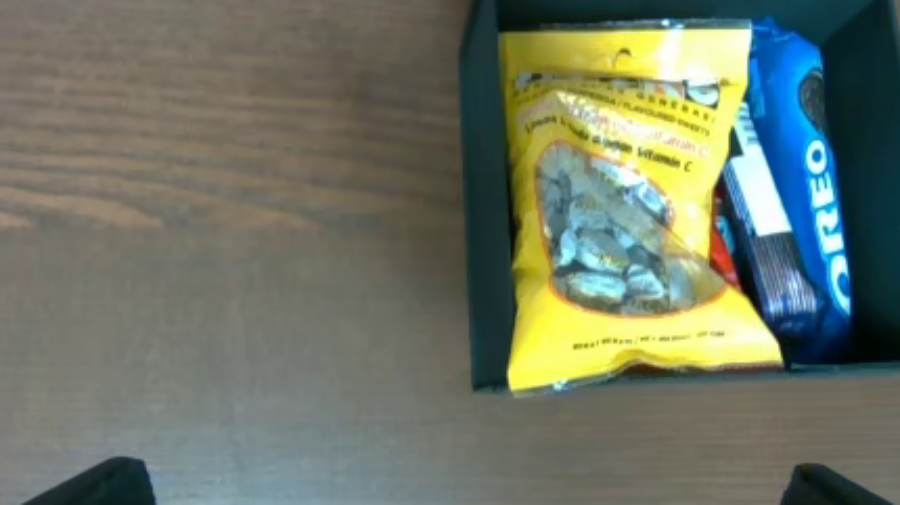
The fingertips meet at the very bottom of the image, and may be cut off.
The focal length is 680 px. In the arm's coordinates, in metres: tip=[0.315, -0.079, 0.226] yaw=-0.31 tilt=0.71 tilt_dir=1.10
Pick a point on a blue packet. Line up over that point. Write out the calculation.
Blue packet: pixel (788, 118)
Spot straight below the gripper: (389, 445)
Error right in the picture ≈ 0.188 m
Error up in the picture ≈ 0.159 m
Picture right, in the arm's axes = (cos(yaw), sin(yaw)) = (cos(-0.31), sin(-0.31)) = (0.952, -0.305)
Picture up, in the arm's axes = (-sin(yaw), cos(yaw)) = (0.305, 0.952)
Move = error right × picture right + error up × picture up = 0.188 × (0.952, -0.305) + 0.159 × (0.305, 0.952) = (0.227, 0.094) m
Target = tip + move = (0.315, -0.079) + (0.227, 0.094) = (0.542, 0.015) m
Distance to move = √(0.227² + 0.094²) = 0.246 m
Lined up to begin with (within 0.02 m)? 0.246 ≥ 0.02, so no
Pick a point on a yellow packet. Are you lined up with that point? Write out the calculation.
Yellow packet: pixel (620, 97)
Spot straight below the gripper: (389, 445)
Error right in the picture ≈ 0.088 m
Error up in the picture ≈ 0.144 m
Picture right, in the arm's axes = (cos(yaw), sin(yaw)) = (cos(-0.31), sin(-0.31)) = (0.952, -0.305)
Picture up, in the arm's axes = (-sin(yaw), cos(yaw)) = (0.305, 0.952)
Move = error right × picture right + error up × picture up = 0.088 × (0.952, -0.305) + 0.144 × (0.305, 0.952) = (0.128, 0.110) m
Target = tip + move = (0.315, -0.079) + (0.128, 0.110) = (0.443, 0.031) m
Distance to move = √(0.128² + 0.110²) = 0.169 m
Lined up (within 0.02 m)? 0.169 ≥ 0.02, so no
